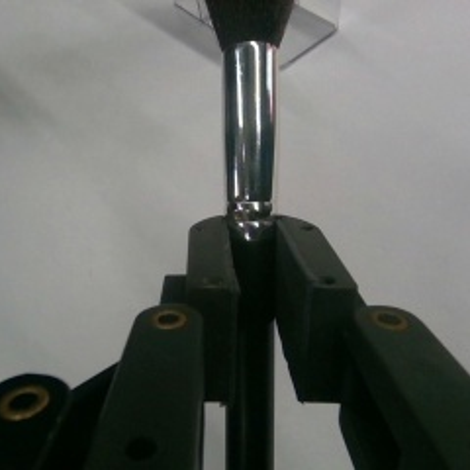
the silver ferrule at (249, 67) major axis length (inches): 1.6
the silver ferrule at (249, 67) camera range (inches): 3.4
